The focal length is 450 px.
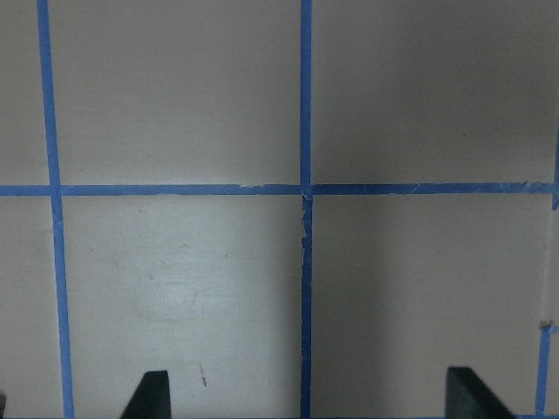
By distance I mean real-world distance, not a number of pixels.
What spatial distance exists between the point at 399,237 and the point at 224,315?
189 mm

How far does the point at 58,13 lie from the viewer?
412mm

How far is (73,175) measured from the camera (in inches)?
16.90

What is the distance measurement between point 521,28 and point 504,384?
0.35m

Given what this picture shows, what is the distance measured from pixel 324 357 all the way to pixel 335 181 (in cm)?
17.8

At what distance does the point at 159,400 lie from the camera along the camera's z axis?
0.13m

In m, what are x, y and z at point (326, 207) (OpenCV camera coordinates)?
(0.045, -0.002, 0.439)

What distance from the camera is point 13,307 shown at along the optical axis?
44.2 cm

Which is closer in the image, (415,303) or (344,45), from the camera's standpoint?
(344,45)

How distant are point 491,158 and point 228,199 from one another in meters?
0.25

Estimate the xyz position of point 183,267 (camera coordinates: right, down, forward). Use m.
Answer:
(-0.094, 0.057, 0.442)

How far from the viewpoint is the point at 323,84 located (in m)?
0.43

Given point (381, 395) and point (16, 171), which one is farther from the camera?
point (381, 395)

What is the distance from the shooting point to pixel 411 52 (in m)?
0.42

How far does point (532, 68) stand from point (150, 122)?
361 millimetres

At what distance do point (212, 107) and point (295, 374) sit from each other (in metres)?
0.28

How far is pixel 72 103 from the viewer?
0.42 meters

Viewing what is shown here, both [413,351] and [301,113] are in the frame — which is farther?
[413,351]

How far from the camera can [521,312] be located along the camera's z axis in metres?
0.46

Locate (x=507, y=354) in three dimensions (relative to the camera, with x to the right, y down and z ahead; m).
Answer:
(0.231, 0.147, 0.461)

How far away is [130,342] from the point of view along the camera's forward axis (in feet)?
1.48
